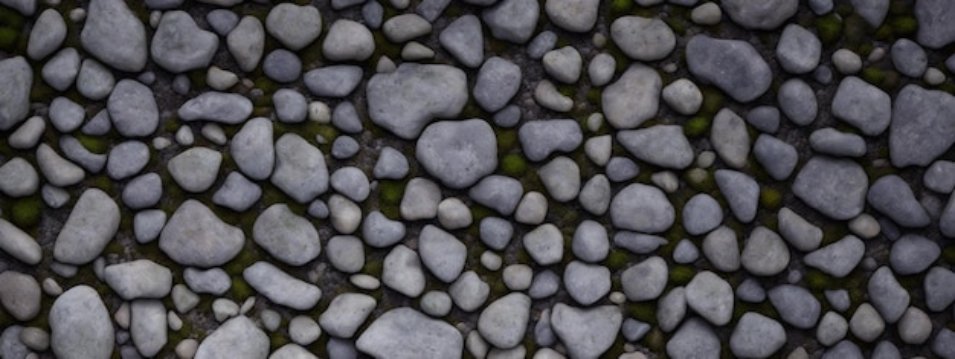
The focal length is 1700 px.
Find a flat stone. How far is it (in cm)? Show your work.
Position in the image: (731, 63)
Opposite edges: (687, 43), (771, 80)
Size in the image = √((771 − 687)² + (80 − 43)²) = 92 px
Physical size ≈ 7.5 cm
Distance = focal length × physical size / size in the image = 1700 × 7.5 / 92 = 138.6 cm
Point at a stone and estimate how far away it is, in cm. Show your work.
Position in the image: (415, 89)
Opposite edges: (368, 109), (466, 84)
Size in the image = √((466 − 368)² + (109 − 84)²) = 101 px
Physical size ≈ 8.3 cm
Distance = focal length × physical size / size in the image = 1700 × 8.3 / 101 = 139.7 cm
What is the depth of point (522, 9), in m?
1.405
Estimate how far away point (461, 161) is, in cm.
139.2
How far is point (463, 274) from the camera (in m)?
1.401
